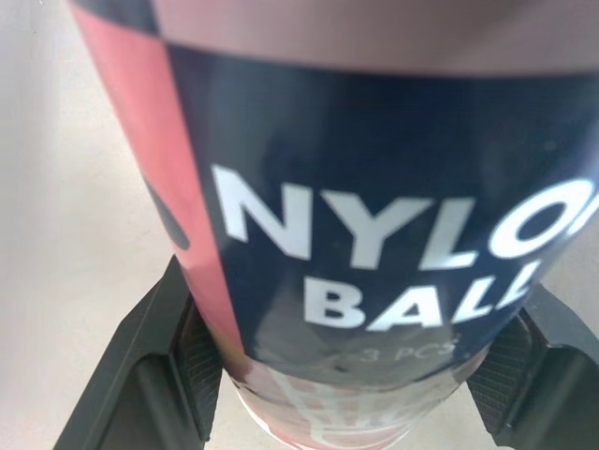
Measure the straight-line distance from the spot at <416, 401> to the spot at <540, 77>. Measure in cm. About 5.5 cm.
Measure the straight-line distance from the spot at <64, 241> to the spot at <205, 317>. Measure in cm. About 10.9 cm.
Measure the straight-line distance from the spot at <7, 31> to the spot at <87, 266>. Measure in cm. About 10.1 cm.
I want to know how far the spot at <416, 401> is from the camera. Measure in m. About 0.065 m.
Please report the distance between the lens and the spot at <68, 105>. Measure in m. About 0.145 m.
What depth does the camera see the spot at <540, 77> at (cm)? About 3.6 cm.
